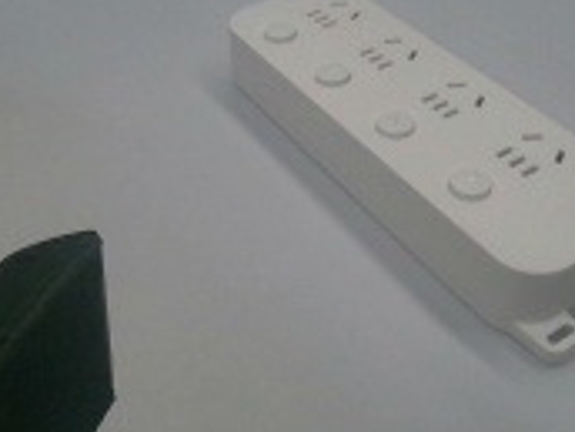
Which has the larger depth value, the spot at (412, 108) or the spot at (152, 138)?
spot at (152, 138)
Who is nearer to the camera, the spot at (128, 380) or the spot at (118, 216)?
spot at (128, 380)
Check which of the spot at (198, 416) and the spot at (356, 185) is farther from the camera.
spot at (356, 185)
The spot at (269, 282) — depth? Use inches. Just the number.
10.4
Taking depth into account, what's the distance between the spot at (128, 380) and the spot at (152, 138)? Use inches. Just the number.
5.0
